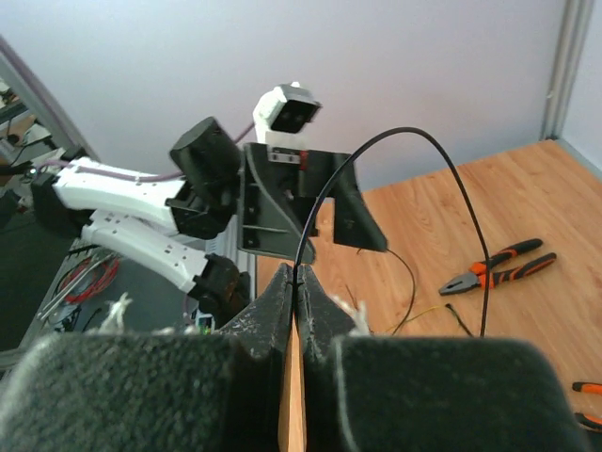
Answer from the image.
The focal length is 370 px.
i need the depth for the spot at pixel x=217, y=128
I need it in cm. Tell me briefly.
The camera is separated from the spot at pixel x=217, y=128 by 40.4 cm.
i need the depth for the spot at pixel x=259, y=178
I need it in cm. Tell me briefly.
The camera is separated from the spot at pixel x=259, y=178 by 32.0 cm.
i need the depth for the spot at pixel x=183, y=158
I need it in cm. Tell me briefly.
The camera is separated from the spot at pixel x=183, y=158 by 40.3 cm.
